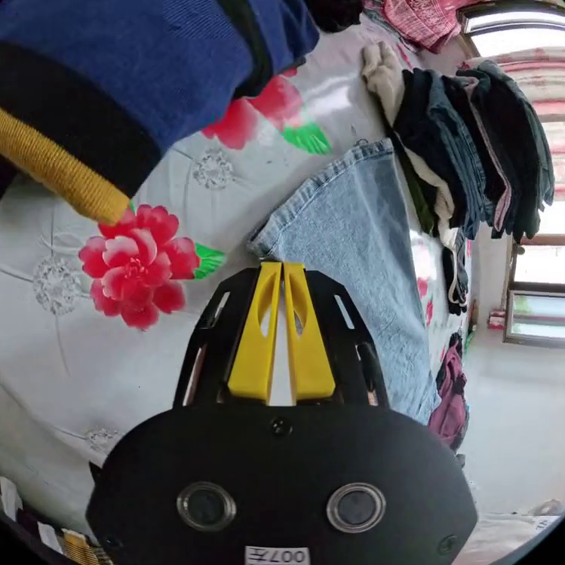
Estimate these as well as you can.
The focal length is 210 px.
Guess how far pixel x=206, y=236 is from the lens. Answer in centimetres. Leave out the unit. 14.9
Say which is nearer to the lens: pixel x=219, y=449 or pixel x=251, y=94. pixel x=219, y=449
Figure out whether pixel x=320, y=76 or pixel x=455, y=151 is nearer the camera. pixel x=320, y=76
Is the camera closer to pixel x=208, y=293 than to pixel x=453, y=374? yes
